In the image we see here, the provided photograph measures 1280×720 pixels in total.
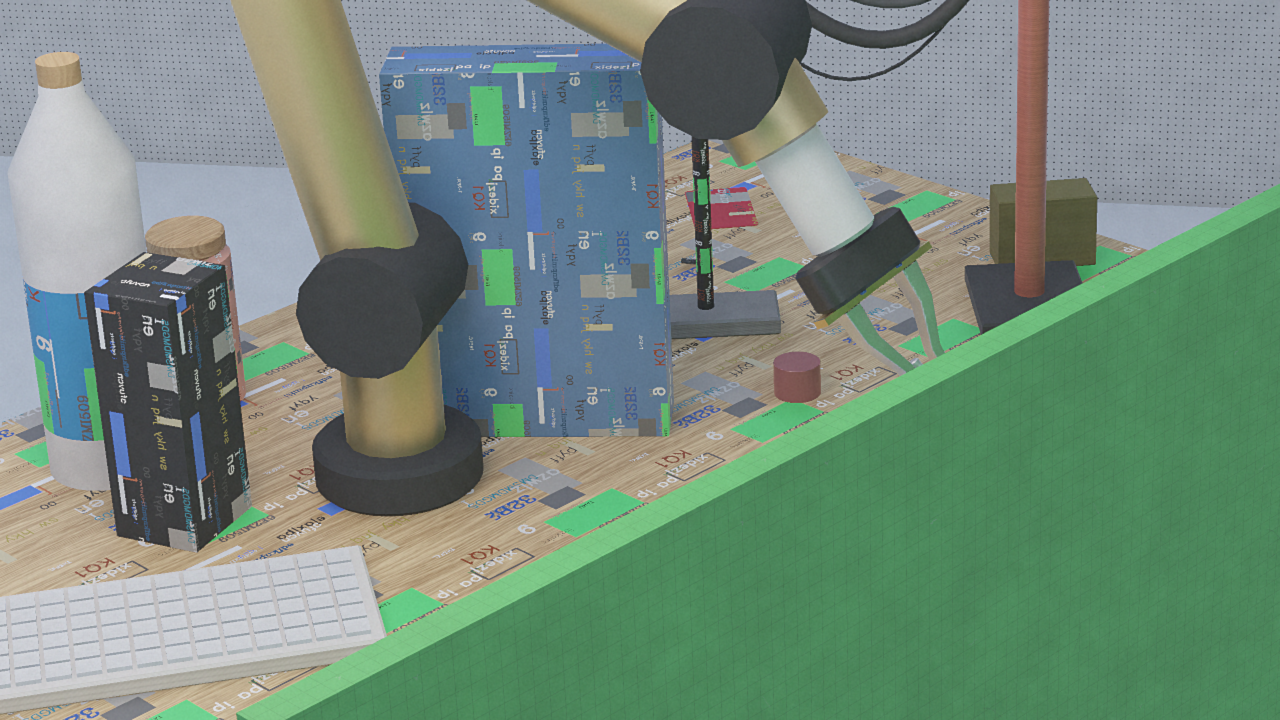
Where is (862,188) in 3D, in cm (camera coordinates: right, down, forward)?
(19.3, -14.9, 258.8)

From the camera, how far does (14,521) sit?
6.898 ft

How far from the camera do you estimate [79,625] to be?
6.345ft

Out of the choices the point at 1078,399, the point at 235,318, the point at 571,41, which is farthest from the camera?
the point at 571,41

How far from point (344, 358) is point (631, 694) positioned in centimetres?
67.6

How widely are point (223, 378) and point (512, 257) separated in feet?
0.743

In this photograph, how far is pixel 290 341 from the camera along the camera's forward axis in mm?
2354

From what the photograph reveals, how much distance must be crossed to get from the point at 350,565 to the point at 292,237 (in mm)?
2904

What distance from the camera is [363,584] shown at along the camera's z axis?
1972mm

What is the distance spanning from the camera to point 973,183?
4.871 metres

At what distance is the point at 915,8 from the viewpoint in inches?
187.49

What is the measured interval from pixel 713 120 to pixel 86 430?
0.522m

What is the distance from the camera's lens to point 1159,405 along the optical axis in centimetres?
167.9

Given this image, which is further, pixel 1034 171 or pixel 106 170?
pixel 1034 171

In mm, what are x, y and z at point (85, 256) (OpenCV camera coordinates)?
(-383, -71, 2062)

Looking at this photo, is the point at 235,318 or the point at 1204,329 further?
the point at 235,318

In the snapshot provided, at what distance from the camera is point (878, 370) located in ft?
7.422
